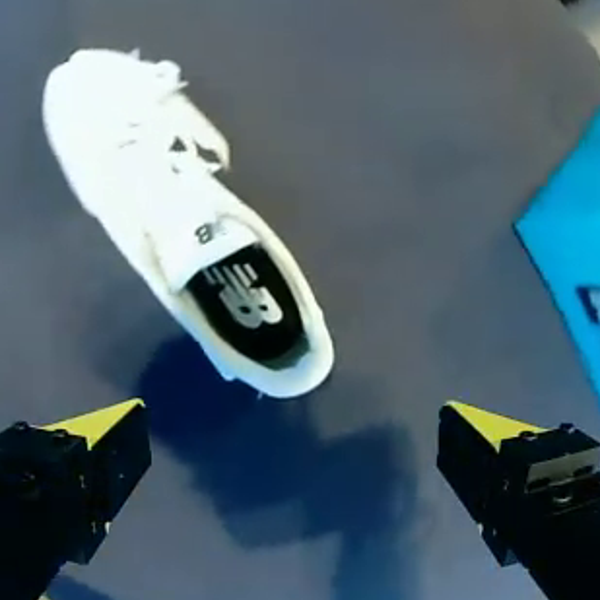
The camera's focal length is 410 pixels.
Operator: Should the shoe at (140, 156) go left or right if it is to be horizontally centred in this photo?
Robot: right
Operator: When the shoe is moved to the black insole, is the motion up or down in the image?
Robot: down
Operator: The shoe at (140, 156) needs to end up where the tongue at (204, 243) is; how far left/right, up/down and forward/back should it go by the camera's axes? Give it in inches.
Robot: 1.8 right, then 2.1 down, then 0.8 back
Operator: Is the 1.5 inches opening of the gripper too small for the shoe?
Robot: yes
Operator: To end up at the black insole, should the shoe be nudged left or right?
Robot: right
